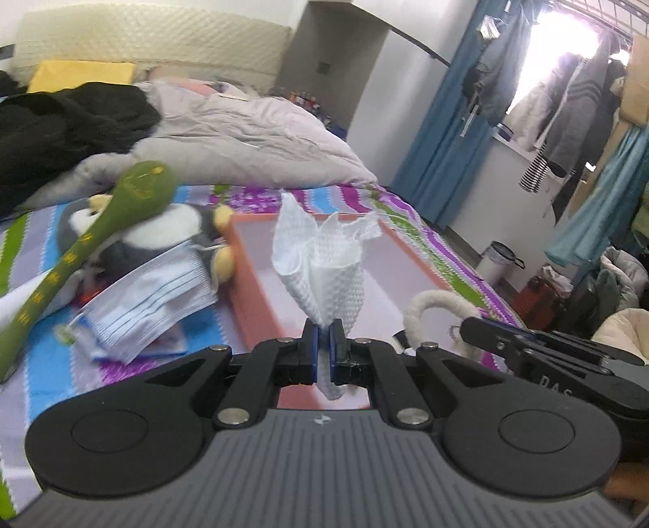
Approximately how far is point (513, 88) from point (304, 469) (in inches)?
66.39

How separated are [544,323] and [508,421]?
180.6 cm

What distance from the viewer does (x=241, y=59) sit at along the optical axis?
1.594 meters

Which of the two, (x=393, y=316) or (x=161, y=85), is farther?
(x=161, y=85)

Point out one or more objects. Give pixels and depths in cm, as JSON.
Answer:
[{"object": "white embossed paper towel", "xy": [324, 264], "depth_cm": 13.4}, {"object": "pale blue face masks", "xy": [149, 300], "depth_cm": 33.8}, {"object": "green plush snake", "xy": [101, 231], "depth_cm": 34.3}, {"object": "grey-and-white plush penguin", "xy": [162, 227], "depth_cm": 40.1}]

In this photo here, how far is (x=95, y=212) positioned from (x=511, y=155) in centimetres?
241.4

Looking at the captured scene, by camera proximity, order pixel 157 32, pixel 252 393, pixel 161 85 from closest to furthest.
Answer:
pixel 252 393
pixel 161 85
pixel 157 32

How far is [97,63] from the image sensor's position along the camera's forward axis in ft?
3.474

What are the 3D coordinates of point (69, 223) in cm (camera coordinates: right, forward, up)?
(-39.5, 34.4, 5.0)

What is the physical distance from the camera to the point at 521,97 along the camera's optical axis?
1254 millimetres

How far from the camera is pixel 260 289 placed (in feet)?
1.155

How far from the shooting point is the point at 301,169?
0.845 meters

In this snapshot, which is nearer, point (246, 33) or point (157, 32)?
point (157, 32)

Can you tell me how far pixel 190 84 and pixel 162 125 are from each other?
0.444m

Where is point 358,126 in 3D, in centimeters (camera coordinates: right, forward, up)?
(23.9, 197.2, 89.3)

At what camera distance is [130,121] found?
0.686 metres

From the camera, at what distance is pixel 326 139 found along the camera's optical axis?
1197 millimetres

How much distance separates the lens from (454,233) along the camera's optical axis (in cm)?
240.2
